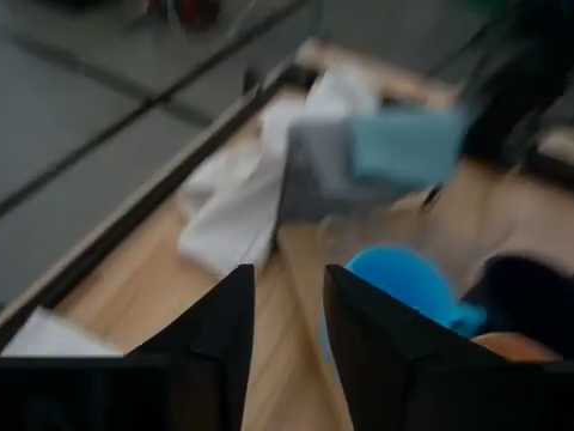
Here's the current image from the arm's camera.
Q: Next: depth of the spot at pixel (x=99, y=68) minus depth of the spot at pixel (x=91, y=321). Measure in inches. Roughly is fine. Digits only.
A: 76
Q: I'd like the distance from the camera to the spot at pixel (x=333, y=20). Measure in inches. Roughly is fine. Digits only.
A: 125
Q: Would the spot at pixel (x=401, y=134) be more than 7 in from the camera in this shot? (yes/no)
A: yes
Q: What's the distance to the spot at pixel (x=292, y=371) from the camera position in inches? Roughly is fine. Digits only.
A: 15
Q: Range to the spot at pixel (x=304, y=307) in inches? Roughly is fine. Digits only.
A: 16
